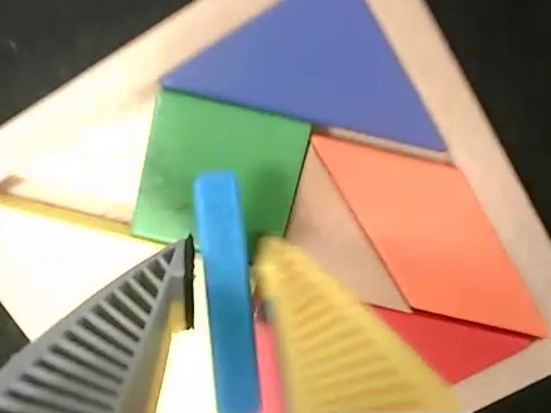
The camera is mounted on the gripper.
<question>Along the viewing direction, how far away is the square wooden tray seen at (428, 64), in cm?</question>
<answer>13.0</answer>
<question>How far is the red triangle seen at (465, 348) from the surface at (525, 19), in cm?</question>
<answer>7.9</answer>
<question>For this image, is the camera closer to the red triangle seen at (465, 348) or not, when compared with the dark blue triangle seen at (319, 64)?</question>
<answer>no</answer>
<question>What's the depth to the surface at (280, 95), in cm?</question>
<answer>12.8</answer>
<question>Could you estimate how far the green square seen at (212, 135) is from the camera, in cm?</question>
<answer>12.9</answer>
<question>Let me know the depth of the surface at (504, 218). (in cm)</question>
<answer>14.0</answer>
